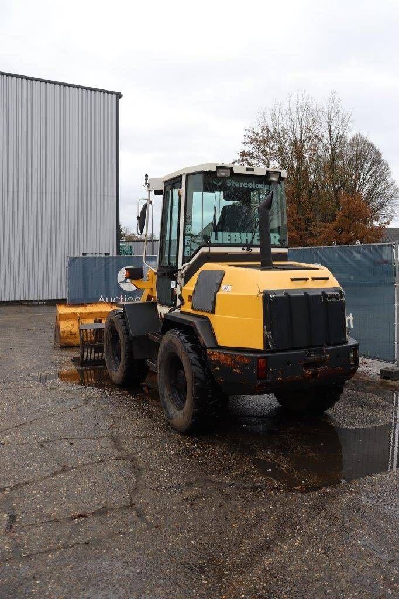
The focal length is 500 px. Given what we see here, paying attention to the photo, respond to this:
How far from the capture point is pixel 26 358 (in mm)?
9430

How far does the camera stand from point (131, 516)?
371 centimetres

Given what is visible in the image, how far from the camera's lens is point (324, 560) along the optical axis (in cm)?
319

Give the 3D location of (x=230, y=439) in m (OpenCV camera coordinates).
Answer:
(0.33, 1.48, 5.28)

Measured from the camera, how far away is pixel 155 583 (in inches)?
117

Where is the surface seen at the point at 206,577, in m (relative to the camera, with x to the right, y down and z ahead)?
(0.04, 1.69, 3.04)

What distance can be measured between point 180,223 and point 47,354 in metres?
5.26

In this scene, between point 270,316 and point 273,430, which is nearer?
point 270,316

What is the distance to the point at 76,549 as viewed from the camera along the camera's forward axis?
3.30 m

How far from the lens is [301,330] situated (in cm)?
485

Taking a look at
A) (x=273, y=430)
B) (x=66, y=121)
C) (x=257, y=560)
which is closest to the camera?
(x=257, y=560)

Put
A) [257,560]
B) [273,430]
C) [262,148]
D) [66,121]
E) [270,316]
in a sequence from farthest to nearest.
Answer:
[262,148]
[66,121]
[273,430]
[270,316]
[257,560]

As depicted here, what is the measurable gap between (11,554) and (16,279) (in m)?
17.4

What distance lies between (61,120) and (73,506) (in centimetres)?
1883

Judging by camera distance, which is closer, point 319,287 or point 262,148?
point 319,287

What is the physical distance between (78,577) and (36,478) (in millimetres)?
1462

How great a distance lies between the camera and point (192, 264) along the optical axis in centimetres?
563

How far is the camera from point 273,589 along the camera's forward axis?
2926mm

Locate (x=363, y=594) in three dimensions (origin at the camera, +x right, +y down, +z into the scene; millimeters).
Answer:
(944, 1698, 2869)

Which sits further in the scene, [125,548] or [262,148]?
[262,148]

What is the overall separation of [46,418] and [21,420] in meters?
0.27

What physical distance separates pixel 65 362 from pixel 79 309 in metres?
1.73

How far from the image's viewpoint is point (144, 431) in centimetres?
549
